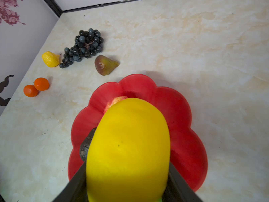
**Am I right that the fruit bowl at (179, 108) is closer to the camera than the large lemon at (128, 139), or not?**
nope

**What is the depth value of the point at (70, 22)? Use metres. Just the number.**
0.503

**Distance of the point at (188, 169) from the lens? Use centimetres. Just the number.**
18.5

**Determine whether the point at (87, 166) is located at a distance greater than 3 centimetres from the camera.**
yep

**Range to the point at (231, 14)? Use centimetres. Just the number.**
28.6

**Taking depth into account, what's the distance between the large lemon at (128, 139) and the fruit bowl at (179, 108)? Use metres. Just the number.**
0.159

